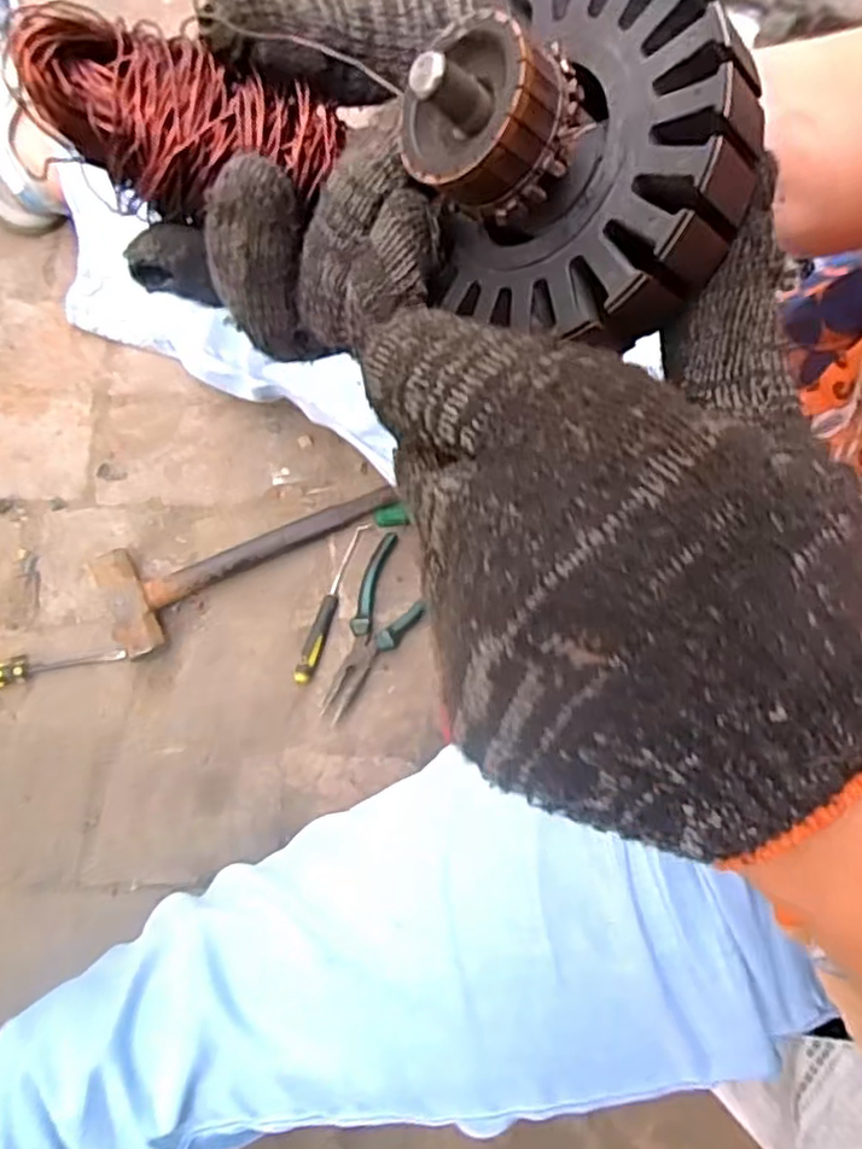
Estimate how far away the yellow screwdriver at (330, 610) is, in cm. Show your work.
Edge pixels: (360, 525), (300, 684)
Physical size parallel to the image plane ≈ 16.2 cm
Size in pixels = sqrt((360 - 300)^2 + (684 - 525)^2) = 170 px
Focal length ≈ 770 px
Depth = focal length * physical size / size in pixels = 770 * 16.2 / 170 = 73.4 cm
